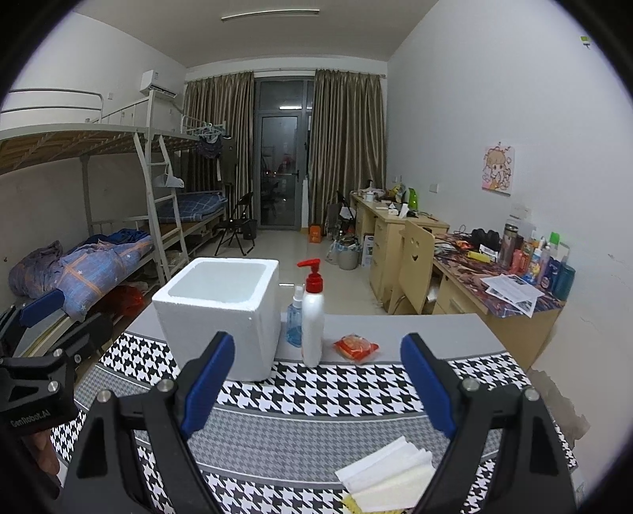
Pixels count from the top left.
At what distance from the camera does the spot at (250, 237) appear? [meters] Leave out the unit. 3.419
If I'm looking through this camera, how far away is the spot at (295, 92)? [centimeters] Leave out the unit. 313.8
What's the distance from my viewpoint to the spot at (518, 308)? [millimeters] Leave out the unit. 601
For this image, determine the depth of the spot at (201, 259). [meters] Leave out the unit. 0.451
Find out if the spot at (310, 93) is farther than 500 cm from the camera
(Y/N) N.
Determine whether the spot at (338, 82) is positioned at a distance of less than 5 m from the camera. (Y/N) Y.
